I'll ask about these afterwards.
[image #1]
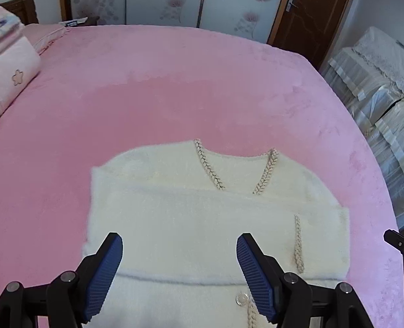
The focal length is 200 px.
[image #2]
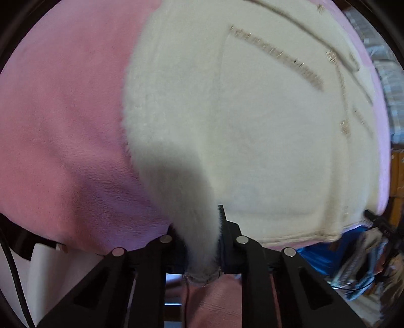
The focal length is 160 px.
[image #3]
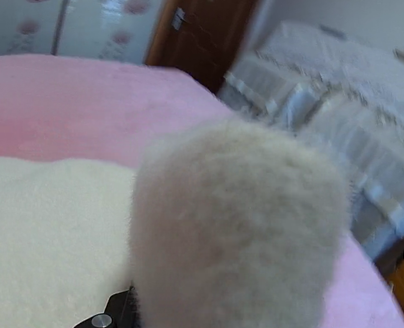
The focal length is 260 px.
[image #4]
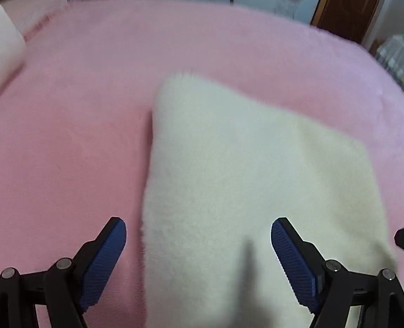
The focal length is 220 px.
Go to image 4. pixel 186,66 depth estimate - 34.4cm
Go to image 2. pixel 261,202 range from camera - 12.9cm
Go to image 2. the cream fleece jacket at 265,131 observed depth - 12.2cm
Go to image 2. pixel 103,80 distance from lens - 9.0cm
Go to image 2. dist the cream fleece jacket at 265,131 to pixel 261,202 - 6.2cm
